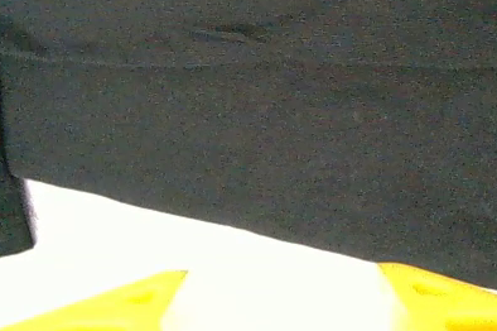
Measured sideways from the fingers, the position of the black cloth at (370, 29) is 3 cm right.
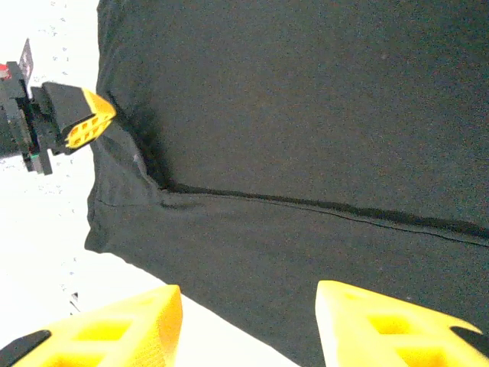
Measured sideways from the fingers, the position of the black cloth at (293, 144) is 4 cm right.
